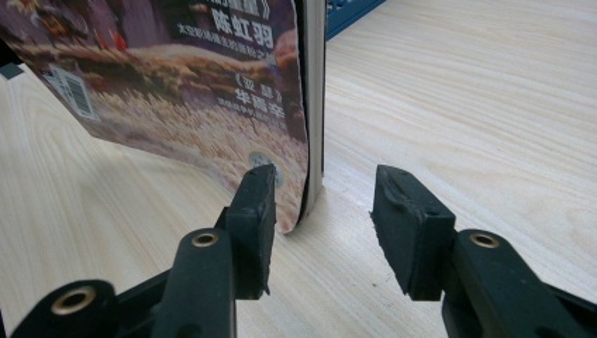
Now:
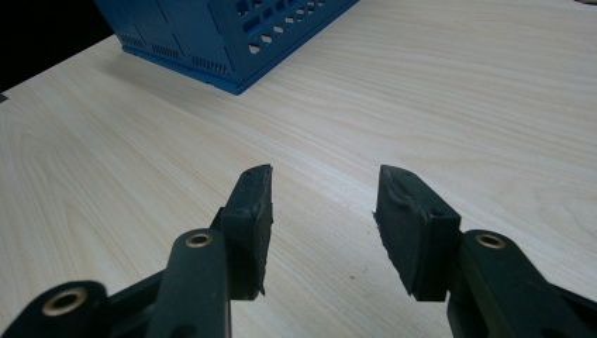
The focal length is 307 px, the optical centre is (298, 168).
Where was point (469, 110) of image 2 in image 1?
[500, 122]
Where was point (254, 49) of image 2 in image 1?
hidden
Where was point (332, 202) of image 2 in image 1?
[356, 205]
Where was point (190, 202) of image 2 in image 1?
[209, 193]
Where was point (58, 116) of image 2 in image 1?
hidden
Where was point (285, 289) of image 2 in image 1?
[304, 291]
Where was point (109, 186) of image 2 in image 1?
[125, 170]
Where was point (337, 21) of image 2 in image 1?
[364, 19]
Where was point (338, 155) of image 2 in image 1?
[362, 158]
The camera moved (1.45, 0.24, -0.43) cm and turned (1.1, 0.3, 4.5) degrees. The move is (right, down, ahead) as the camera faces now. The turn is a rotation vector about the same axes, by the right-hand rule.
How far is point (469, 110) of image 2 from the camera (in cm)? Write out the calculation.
In image 1: (500, 122)
Lens distortion: small
With the camera's turn undone = (500, 122) rotated by (-1.1, -0.3, -4.5) degrees = (493, 113)
Shift in x = 493 - 469 = 24 px
Pixels from centre = 493 - 298 = 195 px
Depth = (focal length * move right - pixels from centre * move ahead) / shift = (307 * 1.45 - 195 * (-0.43)) / 24 = (445.15 - (-83.85)) / 24 = 529 / 24 = 22.0 cm
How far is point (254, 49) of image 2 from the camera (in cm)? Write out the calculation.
In image 1: hidden, so can't triangulate
Depth by eye ~ 32.1 cm
